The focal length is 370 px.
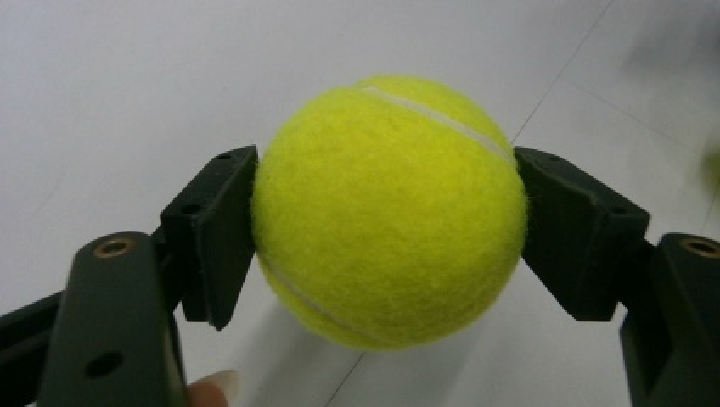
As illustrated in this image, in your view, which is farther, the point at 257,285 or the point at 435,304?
the point at 257,285

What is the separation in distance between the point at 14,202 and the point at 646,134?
0.296m

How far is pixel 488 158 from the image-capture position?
0.083m

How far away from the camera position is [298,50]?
196 millimetres

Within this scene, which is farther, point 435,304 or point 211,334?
point 211,334

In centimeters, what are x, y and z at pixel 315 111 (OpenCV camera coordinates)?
(-1.1, -2.2, 8.7)

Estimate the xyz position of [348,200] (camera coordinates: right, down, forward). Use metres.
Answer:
(-0.002, -0.001, 0.077)

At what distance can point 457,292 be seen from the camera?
0.262 feet

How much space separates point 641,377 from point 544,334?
8.0cm

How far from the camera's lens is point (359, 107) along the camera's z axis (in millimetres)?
83

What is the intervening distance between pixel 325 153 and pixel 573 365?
5.02 inches

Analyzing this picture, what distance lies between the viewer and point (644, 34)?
23.2 cm

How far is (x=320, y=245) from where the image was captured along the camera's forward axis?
80 millimetres

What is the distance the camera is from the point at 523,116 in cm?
19.1

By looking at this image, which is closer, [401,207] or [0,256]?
[401,207]

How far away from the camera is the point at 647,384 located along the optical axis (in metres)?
0.065

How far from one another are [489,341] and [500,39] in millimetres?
171

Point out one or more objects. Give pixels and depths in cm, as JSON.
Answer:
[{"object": "yellow tennis ball", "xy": [386, 211], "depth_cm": 7.6}]
